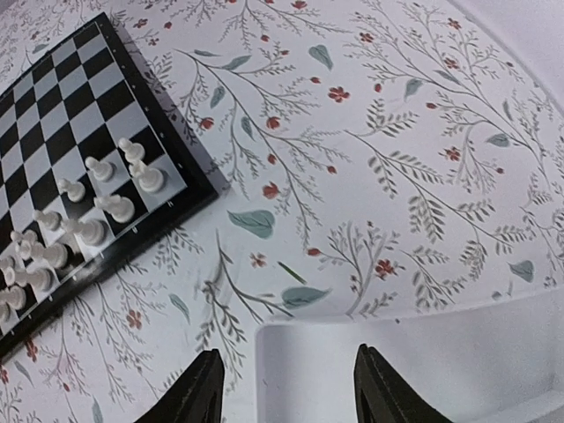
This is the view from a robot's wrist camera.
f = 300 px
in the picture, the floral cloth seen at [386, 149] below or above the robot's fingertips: above
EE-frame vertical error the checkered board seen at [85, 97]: up: 8.6 cm
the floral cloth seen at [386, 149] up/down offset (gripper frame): up: 3.5 cm
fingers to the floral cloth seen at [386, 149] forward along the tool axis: 15.6 cm
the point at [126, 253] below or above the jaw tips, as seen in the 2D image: above
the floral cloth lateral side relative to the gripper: right
